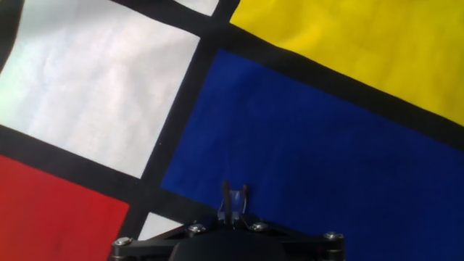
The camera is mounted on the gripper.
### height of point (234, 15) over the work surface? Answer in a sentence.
It's 0.0 cm up.

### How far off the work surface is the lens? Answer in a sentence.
The camera is at 33.6 cm.

